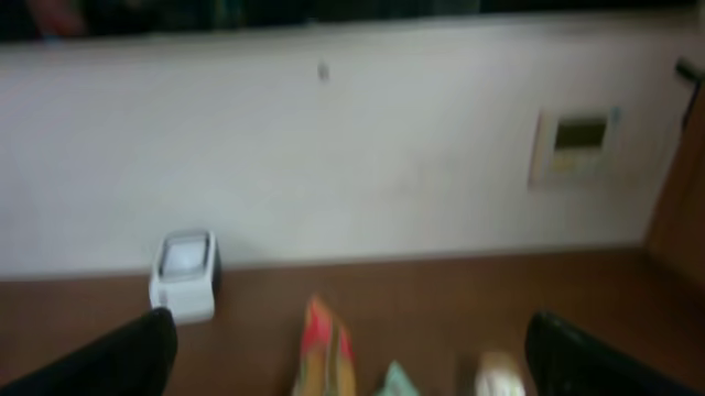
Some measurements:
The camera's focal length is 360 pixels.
* **width of the small panel in scene:** 5.0 inches
* **real distance the small panel @ (x=578, y=139) to the scanner @ (x=184, y=274):** 25.9 inches
